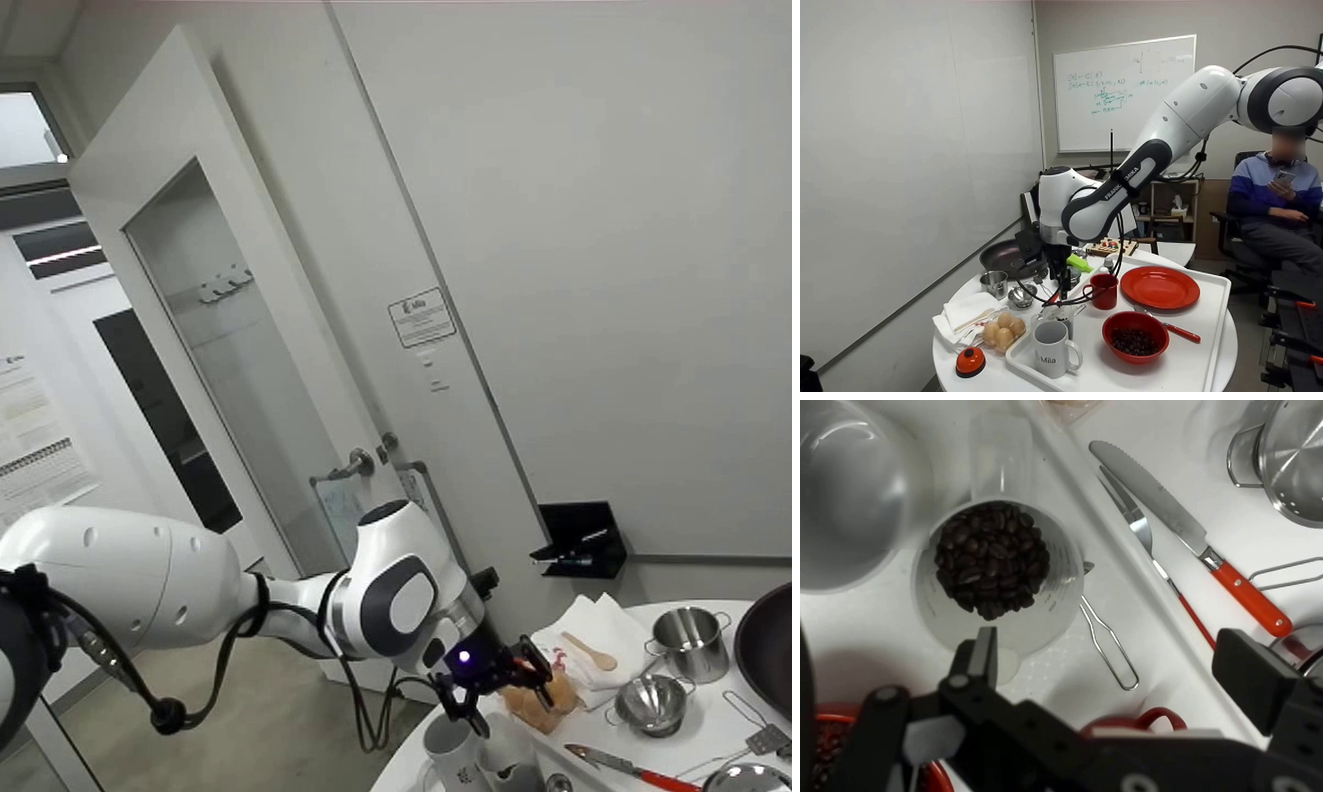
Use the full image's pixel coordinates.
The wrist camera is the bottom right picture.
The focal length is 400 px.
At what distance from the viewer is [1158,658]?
12.63 inches

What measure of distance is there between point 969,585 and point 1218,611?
0.640ft

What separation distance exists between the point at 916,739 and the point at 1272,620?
288 mm

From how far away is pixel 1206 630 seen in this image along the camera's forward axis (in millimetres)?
317

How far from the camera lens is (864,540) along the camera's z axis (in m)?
0.240

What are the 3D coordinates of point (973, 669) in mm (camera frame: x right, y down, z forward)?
(-27, 23, 122)

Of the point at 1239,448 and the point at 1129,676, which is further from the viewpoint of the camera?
the point at 1129,676

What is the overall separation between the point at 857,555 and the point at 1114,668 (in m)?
0.202

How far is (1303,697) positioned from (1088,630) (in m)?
0.192

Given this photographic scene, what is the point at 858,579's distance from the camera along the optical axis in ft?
0.542

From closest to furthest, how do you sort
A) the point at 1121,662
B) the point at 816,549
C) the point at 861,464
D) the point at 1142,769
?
the point at 1142,769, the point at 816,549, the point at 861,464, the point at 1121,662

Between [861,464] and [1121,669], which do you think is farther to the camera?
[1121,669]

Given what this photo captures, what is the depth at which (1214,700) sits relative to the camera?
0.342 m

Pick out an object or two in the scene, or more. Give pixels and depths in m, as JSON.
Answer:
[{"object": "fork", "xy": [1160, 568], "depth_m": 0.294}]

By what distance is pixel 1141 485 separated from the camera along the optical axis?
270mm

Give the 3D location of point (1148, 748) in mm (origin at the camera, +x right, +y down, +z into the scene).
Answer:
(20, 35, 95)

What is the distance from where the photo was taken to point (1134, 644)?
1.029ft

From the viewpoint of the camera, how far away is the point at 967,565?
228mm
